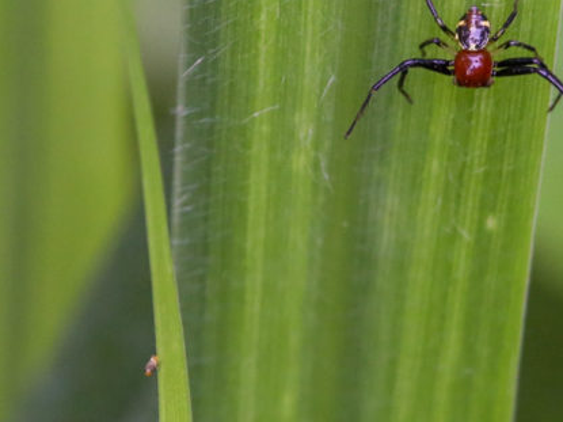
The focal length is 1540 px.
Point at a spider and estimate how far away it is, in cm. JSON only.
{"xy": [475, 60], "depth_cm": 9.5}
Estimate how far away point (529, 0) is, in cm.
9.1
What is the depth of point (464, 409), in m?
0.099
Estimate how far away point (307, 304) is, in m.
0.099
